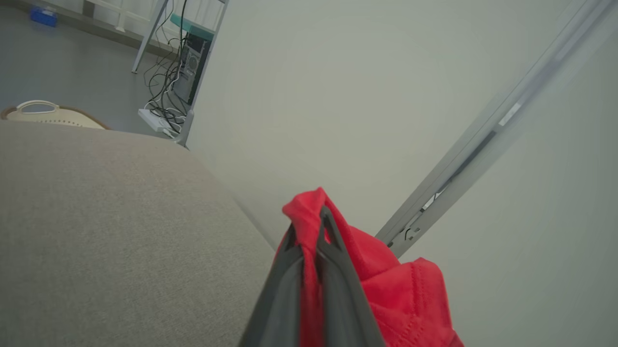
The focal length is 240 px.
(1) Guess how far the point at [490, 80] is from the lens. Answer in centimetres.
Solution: Looks like 42.0cm.
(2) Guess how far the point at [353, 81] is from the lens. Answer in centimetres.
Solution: Looks like 58.0cm.
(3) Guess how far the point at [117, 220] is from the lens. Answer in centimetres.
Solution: Looks like 30.1cm.
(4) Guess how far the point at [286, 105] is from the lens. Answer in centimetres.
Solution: Looks like 71.3cm.
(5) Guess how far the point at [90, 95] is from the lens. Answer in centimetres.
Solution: Looks like 117.7cm.
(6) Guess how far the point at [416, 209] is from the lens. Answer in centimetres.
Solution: Looks like 51.2cm.
